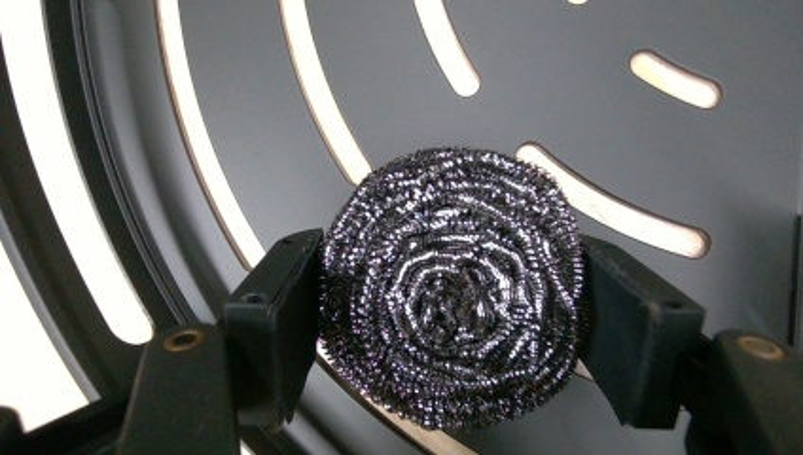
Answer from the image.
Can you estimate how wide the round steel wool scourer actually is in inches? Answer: The breadth of the round steel wool scourer is about 1.7 inches.
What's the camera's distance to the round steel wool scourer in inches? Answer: The depth at the round steel wool scourer is 2.6 inches.
